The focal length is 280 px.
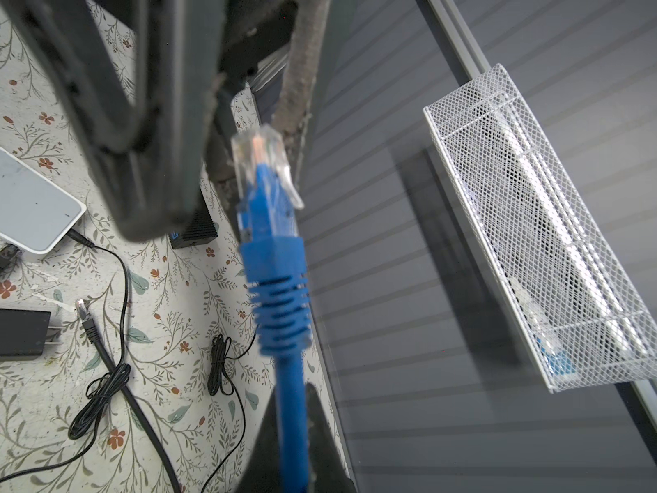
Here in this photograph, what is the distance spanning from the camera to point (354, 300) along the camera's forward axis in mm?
612

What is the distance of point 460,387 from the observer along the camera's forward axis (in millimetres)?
510

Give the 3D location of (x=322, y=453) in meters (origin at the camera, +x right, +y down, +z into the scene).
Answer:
(-0.002, 0.044, 0.064)

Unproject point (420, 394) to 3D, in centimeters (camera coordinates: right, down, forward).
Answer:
(16.4, 25.4, 53.7)

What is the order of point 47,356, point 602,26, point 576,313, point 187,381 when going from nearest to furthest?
point 47,356 < point 187,381 < point 576,313 < point 602,26

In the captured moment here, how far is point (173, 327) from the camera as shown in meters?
0.33

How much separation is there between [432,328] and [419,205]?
0.719 ft

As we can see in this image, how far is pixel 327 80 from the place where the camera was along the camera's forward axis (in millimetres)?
75

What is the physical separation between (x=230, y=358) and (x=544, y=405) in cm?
47.1

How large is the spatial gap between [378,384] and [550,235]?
37.8 centimetres

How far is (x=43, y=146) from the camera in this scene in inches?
10.66

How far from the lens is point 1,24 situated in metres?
0.27

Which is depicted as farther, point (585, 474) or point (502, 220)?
point (585, 474)

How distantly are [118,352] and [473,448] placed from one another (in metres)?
0.55

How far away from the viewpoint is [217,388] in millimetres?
347

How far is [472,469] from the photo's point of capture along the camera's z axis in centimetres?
49.3

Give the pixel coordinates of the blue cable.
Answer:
(292, 406)

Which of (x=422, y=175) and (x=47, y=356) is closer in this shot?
(x=47, y=356)
